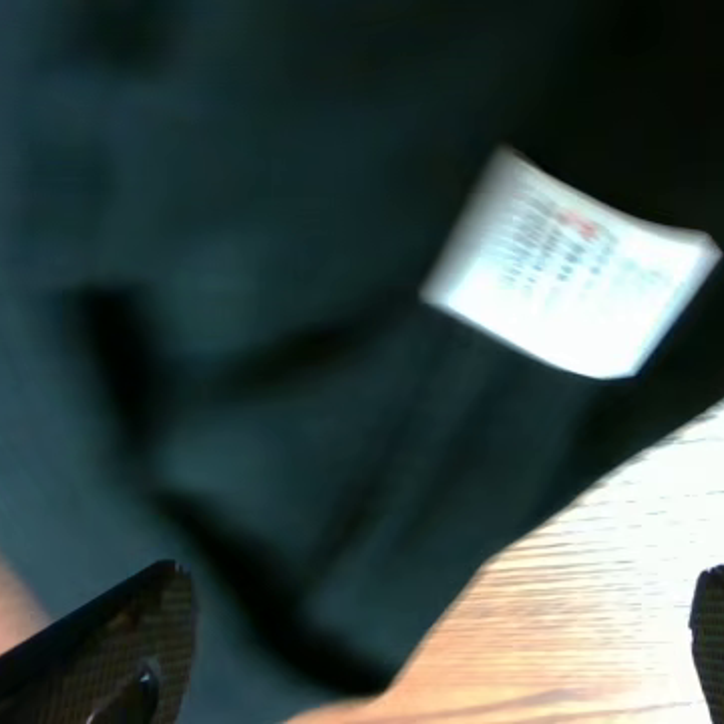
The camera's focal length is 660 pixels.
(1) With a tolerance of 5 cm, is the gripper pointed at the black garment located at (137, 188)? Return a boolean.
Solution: False
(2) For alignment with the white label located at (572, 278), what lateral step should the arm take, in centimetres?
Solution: About 3 cm right.
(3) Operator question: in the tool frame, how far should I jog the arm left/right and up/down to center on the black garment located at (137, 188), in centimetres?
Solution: Move the gripper 8 cm left and 4 cm up.
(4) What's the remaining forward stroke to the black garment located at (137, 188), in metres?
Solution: Around 0.10 m forward.
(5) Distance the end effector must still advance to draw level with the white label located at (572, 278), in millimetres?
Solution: 75 mm more.
